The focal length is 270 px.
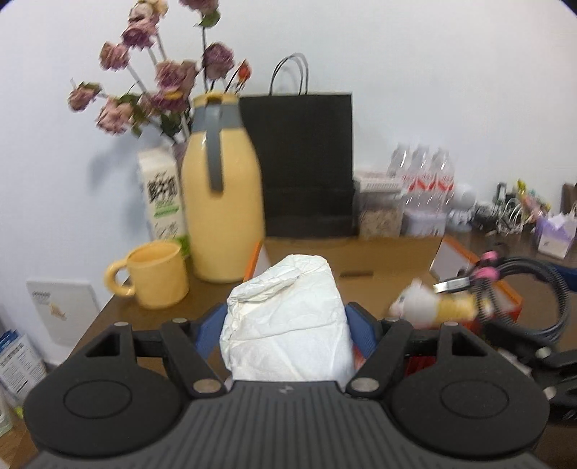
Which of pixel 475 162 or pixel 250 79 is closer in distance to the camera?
pixel 250 79

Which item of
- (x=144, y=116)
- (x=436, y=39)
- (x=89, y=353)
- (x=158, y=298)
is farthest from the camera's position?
(x=436, y=39)

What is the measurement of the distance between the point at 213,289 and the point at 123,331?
1.155 feet

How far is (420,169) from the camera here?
0.624 m

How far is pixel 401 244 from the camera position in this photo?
1.407 feet

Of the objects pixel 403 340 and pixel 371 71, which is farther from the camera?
pixel 371 71

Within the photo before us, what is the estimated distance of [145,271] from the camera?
35.1 cm

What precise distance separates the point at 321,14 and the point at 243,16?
0.195 meters

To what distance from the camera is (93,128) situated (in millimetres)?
564

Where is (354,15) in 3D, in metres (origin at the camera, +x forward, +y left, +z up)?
(0.495, -0.174, 0.584)

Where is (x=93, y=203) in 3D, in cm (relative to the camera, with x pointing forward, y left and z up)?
(64.1, 57.2, 11.2)

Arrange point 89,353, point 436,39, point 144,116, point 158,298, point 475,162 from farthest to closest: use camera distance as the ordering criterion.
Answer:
point 475,162, point 436,39, point 144,116, point 158,298, point 89,353

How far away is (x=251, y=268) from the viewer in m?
0.336

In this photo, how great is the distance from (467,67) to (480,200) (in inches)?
16.70

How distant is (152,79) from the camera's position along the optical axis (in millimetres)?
535

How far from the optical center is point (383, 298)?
0.387 metres

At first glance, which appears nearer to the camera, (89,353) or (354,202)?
(89,353)

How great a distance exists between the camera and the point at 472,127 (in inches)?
24.01

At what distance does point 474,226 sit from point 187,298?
77.6cm

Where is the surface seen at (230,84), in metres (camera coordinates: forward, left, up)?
(0.389, 0.095, 0.262)

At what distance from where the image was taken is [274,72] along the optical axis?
0.540 metres

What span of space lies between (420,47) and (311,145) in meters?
0.460

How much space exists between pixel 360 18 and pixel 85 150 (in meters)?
0.835
